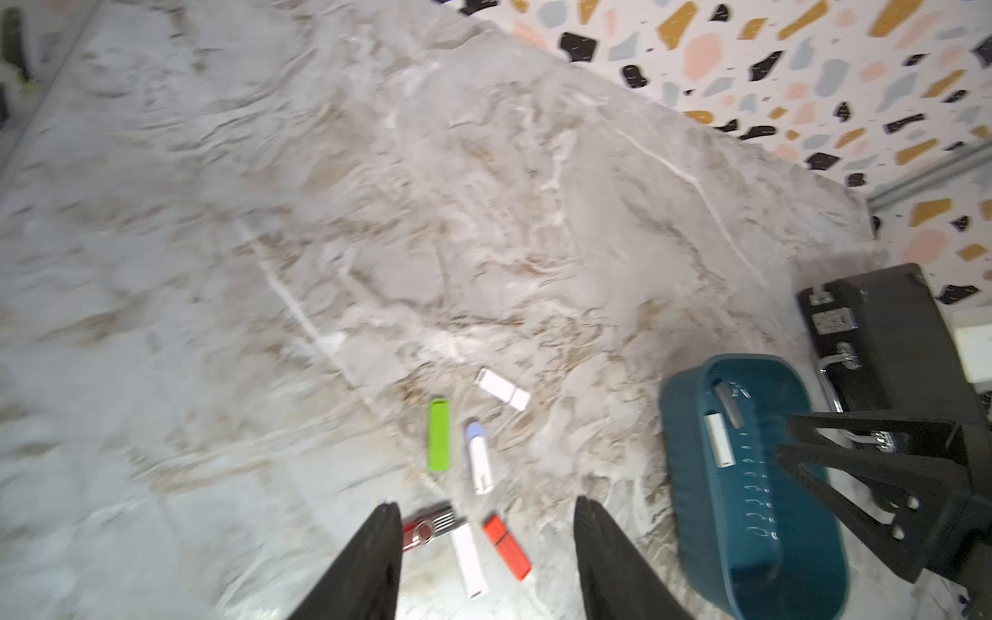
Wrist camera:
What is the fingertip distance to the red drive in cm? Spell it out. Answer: twenty-five centimetres
